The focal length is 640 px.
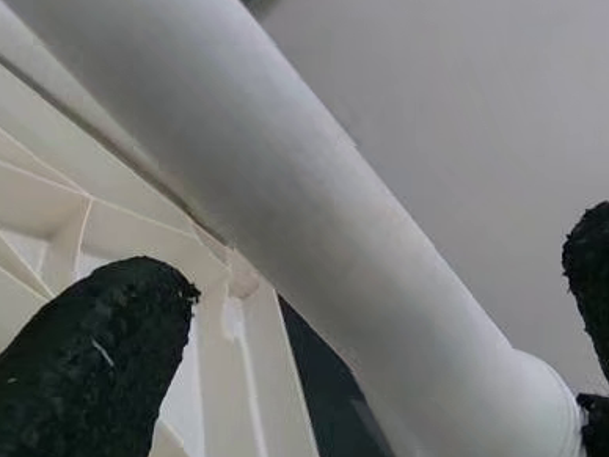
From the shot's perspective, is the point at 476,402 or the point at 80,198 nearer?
the point at 476,402

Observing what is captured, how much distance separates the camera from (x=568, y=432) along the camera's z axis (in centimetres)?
19.3

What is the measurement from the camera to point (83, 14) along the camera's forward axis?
0.133 metres

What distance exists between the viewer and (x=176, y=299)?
9.8 cm

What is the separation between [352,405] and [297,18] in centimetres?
53.5

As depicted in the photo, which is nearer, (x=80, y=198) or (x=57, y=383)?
(x=57, y=383)

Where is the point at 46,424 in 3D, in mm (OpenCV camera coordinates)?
(-24, 18, 62)

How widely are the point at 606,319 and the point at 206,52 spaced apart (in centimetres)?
9.2

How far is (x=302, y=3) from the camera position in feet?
2.892

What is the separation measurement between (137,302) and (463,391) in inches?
4.42

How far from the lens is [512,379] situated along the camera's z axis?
7.03 inches

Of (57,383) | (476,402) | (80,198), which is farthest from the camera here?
(80,198)

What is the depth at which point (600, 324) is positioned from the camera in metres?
0.090

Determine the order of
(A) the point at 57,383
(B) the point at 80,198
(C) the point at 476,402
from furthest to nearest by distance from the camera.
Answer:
(B) the point at 80,198 → (C) the point at 476,402 → (A) the point at 57,383

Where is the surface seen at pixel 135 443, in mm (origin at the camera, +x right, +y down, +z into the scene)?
(-21, 26, 82)

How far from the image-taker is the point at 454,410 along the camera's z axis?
0.173 metres

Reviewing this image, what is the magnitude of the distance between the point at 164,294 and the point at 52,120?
32.8cm

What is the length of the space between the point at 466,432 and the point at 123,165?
0.305m

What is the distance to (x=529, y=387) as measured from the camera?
0.184 metres

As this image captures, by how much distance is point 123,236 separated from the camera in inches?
15.34

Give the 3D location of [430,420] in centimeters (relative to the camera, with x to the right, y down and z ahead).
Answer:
(3.4, 5.2, 17.5)
